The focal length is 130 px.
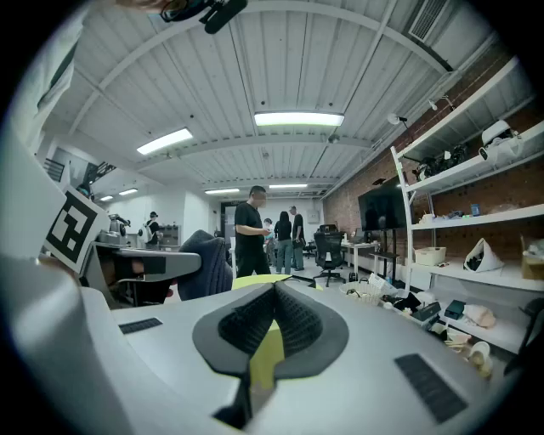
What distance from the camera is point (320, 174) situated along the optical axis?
13.705 ft

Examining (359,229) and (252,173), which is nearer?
(359,229)

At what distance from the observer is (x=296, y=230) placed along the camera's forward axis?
133.31 inches

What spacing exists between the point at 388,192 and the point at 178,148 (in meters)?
4.212

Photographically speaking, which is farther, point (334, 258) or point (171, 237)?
point (171, 237)

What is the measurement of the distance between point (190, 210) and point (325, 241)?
13.483 feet

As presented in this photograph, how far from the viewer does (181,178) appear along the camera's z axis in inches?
143.52

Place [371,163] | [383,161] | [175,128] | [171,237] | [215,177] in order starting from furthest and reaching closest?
1. [215,177]
2. [171,237]
3. [371,163]
4. [383,161]
5. [175,128]

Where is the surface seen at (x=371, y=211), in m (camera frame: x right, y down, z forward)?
(1.782, -0.173, 2.059)

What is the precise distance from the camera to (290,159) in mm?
3264

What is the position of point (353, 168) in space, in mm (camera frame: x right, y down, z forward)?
(2169, -1451, 3144)

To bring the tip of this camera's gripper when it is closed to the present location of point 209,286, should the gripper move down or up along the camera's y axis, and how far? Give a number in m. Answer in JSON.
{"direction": "down", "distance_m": 0.034}

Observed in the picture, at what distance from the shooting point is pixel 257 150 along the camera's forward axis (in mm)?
2829

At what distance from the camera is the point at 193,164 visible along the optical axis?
304.3 cm

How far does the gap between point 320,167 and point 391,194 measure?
2.501 m

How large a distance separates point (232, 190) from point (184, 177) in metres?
1.710

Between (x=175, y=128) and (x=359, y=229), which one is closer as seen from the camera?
(x=175, y=128)

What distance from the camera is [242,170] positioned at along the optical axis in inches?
147.09

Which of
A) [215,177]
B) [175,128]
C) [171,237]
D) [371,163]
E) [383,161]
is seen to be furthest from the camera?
[215,177]

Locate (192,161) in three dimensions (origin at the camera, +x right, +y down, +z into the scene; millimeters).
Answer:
(-2187, -1567, 2871)

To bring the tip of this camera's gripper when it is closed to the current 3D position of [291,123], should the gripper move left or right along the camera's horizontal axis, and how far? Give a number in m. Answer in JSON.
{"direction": "right", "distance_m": 0.228}

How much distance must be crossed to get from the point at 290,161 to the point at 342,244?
252.9 centimetres

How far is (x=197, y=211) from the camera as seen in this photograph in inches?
166.05

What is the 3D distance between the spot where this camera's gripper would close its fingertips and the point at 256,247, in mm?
1432

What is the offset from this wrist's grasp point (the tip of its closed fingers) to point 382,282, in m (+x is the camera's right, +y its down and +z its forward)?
(1.221, 0.651, 1.014)

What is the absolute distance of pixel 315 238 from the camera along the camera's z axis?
251.0cm

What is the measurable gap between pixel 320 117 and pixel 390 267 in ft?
9.192
